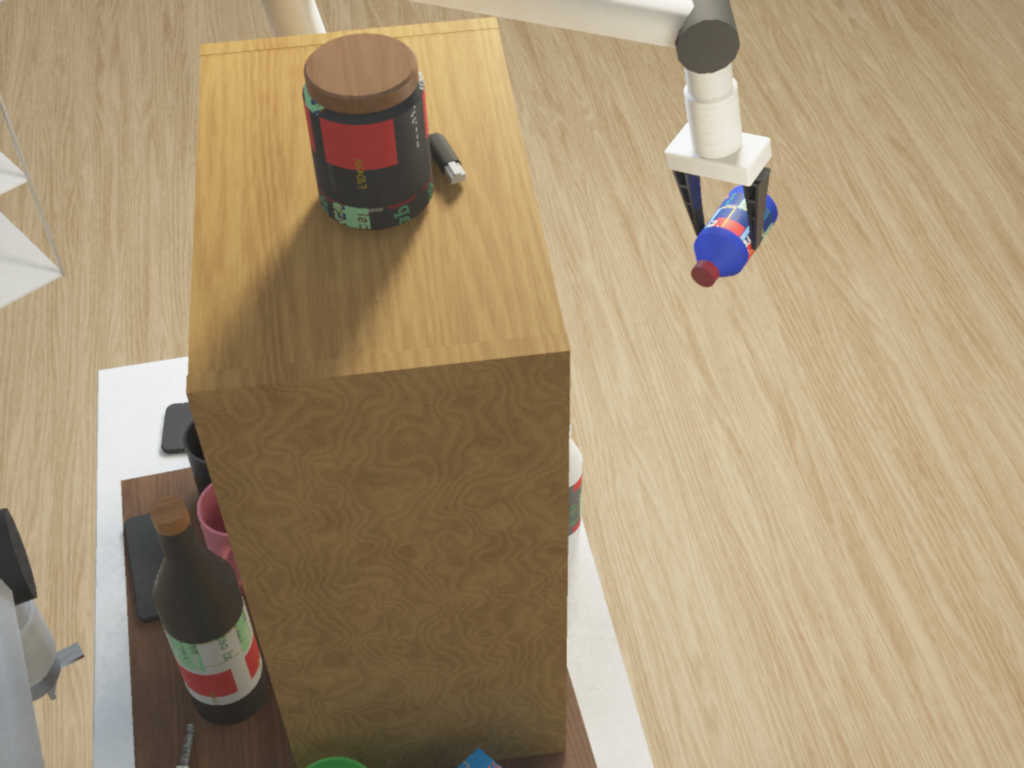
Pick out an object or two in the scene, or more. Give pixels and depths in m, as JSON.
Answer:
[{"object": "plug", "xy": [446, 158], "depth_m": 1.032}]

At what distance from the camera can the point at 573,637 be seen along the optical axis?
1.407 m

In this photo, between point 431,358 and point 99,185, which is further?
point 99,185

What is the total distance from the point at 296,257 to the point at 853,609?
145.5 centimetres

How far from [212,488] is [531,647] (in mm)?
427

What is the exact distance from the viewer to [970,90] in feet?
10.178

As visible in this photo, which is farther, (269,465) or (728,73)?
(728,73)

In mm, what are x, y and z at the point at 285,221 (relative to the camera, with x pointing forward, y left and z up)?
(1005, 167, 120)

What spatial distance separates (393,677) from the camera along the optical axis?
3.872 ft

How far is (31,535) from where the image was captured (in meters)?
2.309

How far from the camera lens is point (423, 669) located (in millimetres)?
1177

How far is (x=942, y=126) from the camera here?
3014mm

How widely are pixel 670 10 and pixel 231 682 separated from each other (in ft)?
2.560

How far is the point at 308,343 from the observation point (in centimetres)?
91.9

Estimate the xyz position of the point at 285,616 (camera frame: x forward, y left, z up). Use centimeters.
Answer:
(109.1, 18.2, -18.6)

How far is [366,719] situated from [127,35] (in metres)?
2.538

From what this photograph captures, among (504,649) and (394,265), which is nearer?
(394,265)

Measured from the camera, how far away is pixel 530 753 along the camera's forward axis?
4.311 feet
